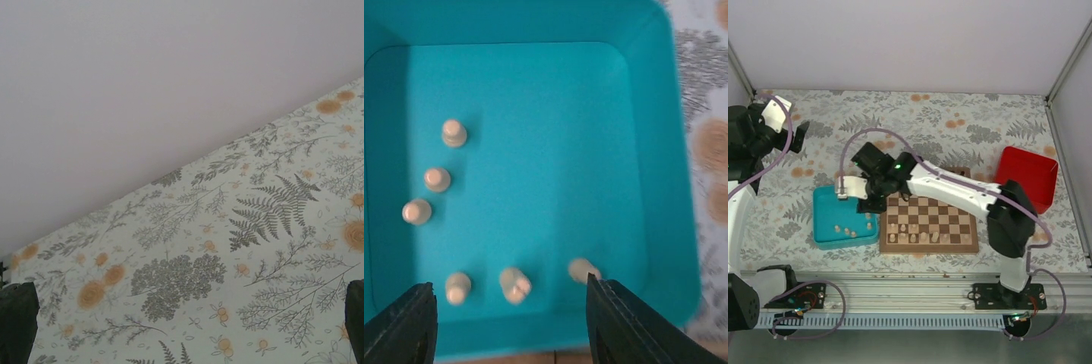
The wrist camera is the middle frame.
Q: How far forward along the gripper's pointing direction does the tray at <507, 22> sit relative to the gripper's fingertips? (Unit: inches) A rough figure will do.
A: approximately 6 in
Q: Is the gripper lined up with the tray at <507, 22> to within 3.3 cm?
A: no
